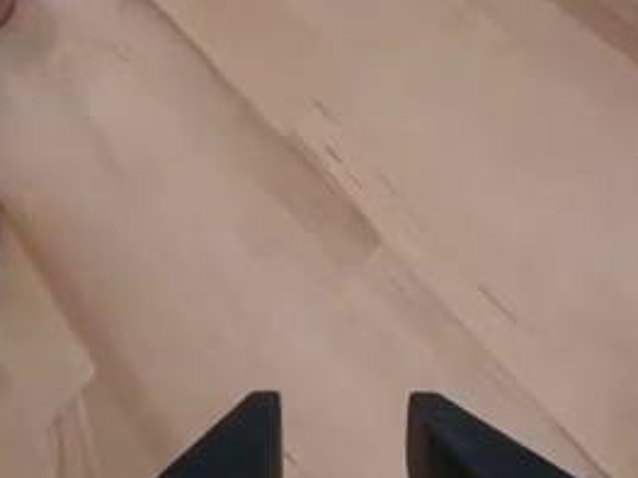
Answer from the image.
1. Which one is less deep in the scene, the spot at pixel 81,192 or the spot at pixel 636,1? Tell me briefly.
The spot at pixel 636,1, it seems.
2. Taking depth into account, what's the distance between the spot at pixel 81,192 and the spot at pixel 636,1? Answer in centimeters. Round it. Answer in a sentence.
My estimate is 27 cm.
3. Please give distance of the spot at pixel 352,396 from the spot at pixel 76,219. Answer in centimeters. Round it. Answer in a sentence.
They're about 18 cm apart.
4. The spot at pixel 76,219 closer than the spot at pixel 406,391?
nope
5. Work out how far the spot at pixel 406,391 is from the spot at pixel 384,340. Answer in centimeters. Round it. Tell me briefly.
approx 2 cm
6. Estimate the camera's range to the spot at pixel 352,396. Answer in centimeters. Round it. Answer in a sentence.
I'd say 31 cm.
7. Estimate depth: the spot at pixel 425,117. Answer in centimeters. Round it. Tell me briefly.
Approximately 33 cm.
